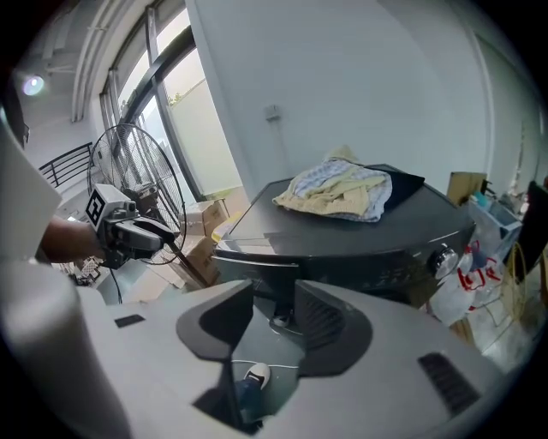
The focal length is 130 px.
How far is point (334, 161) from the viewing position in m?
0.383

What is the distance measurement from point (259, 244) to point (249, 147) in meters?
0.822

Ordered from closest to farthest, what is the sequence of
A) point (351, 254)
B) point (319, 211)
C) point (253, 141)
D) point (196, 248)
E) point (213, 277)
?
point (351, 254)
point (319, 211)
point (253, 141)
point (196, 248)
point (213, 277)

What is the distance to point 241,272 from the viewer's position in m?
0.250

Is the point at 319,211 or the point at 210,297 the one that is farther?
the point at 319,211

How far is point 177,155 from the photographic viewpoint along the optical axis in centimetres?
133.5

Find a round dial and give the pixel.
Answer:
[443, 256]

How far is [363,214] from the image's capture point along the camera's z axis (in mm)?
212

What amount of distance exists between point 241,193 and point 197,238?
2.236 ft

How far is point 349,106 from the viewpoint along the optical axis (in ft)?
1.790

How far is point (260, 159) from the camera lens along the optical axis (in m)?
0.874

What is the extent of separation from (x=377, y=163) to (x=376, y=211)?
29.15 inches

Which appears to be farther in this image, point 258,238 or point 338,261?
point 258,238

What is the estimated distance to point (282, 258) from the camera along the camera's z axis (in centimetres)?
21.5

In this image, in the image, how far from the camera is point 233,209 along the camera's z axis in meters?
1.443

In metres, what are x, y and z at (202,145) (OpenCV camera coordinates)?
(-0.808, -0.820, 1.243)

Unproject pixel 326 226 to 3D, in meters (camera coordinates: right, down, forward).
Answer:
(0.104, 0.018, 0.244)

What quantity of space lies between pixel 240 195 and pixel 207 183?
50.4 cm
